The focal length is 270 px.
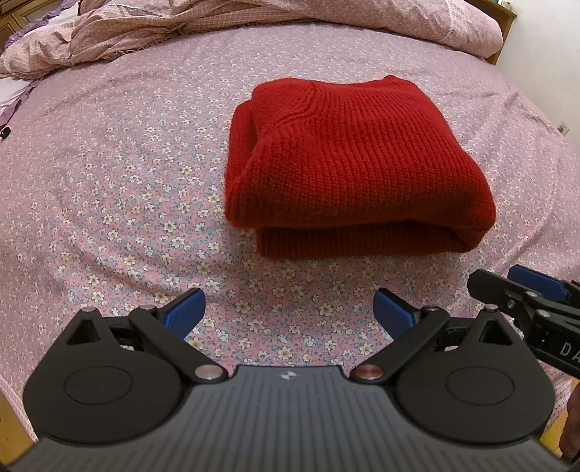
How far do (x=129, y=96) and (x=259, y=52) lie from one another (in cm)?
25.3

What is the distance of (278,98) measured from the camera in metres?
0.20

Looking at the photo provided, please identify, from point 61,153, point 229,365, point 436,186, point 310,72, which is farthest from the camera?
point 310,72

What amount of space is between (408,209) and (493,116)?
422 mm

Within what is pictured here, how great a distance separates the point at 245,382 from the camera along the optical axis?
0.06 m

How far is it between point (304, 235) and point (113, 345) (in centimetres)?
15.3

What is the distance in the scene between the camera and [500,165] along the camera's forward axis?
30.2cm

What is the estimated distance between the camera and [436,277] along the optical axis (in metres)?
0.22

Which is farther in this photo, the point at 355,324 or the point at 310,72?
the point at 310,72

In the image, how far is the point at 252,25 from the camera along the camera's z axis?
0.55 meters

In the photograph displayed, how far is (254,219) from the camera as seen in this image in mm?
148

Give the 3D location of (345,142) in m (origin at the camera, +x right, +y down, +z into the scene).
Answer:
(0.038, -0.058, 0.174)

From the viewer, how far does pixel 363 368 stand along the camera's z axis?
0.203 ft

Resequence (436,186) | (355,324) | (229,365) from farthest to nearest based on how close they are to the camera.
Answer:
(355,324) > (229,365) > (436,186)

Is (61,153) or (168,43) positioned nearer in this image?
(61,153)

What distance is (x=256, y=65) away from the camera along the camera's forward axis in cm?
41.1

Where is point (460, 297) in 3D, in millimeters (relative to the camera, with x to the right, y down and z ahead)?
(156, 63, 206)

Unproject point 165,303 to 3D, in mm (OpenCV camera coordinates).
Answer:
(-99, 59, 194)

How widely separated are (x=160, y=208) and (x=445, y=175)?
237 millimetres

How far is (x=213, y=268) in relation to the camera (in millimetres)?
212

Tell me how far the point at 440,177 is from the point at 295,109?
0.11 m

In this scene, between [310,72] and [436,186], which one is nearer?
[436,186]

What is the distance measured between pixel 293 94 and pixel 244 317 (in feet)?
0.59
